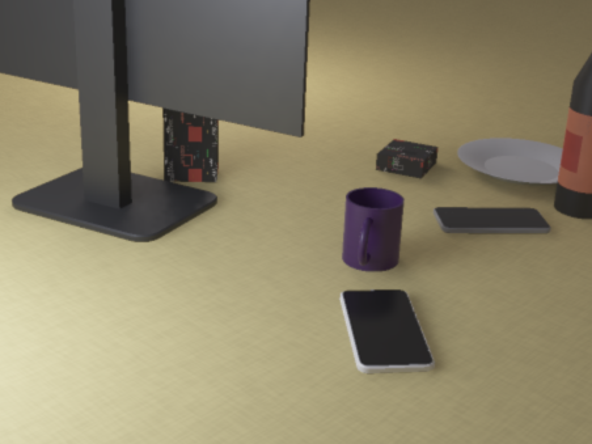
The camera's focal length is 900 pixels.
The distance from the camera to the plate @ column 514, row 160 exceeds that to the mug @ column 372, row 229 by 39.9 centimeters.
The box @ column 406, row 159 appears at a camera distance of 135.4 centimeters.
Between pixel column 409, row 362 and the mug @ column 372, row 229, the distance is 21.5 centimeters.
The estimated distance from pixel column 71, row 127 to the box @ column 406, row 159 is 54.8 centimeters.
